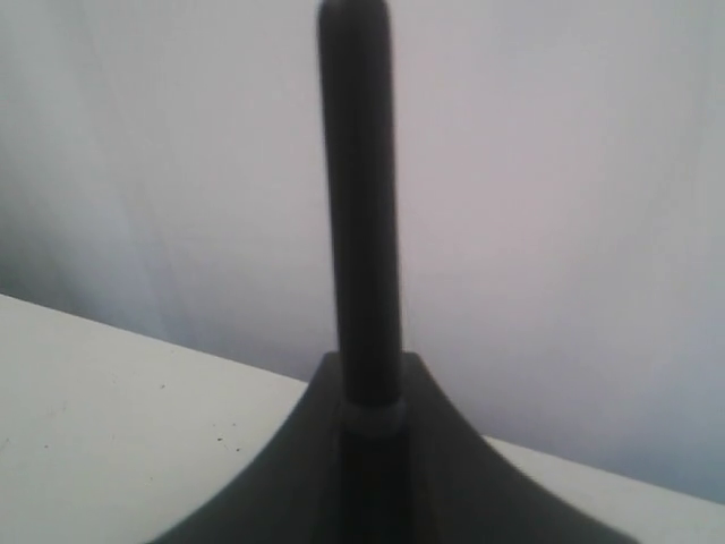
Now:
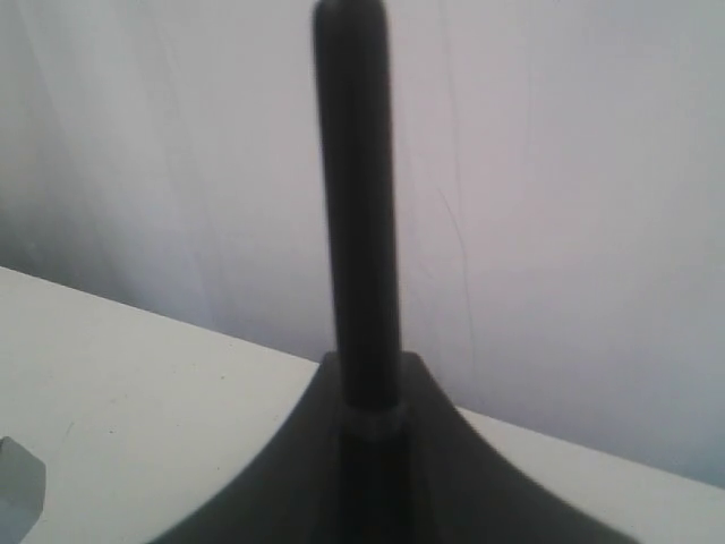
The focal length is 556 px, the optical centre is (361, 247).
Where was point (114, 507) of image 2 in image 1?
[44, 520]
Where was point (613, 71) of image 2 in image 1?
[525, 83]
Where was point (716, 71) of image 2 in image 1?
[619, 83]
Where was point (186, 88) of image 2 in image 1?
[123, 94]
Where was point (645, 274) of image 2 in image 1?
[564, 277]
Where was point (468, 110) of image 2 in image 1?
[395, 118]
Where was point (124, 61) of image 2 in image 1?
[60, 66]
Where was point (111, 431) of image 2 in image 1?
[45, 443]
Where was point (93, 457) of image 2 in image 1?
[26, 470]
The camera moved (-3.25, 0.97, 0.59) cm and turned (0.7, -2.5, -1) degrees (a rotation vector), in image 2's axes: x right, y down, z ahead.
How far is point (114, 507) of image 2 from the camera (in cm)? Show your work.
Same point in image 1: (44, 520)
Lens distortion: small
Corrected for the turn = (44, 520) rotated by (-0.7, 2.5, 1) degrees = (69, 517)
Disparity in x = 69 − 114 = -45 px
Pixels from centre = 69 − 361 = -292 px
Depth = (focal length × move right − pixels from centre × move ahead) / disparity = (556 × (-3.25) − (-292) × 0.59) / (-45) = (-1807 − (-172.28)) / (-45) = -1634.72 / (-45) = 36.3 cm
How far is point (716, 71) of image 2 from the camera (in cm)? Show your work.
Same point in image 1: (619, 83)
Lens distortion: small
Corrected for the turn = (619, 83) rotated by (-0.7, 2.5, 1) degrees = (651, 92)
Disparity in x = 651 − 716 = -65 px
Pixels from centre = 651 − 361 = 290 px
Depth = (focal length × move right − pixels from centre × move ahead) / disparity = (556 × (-3.25) − 290 × 0.59) / (-65) = (-1807 − 171.1) / (-65) = -1978.1 / (-65) = 30.4 cm
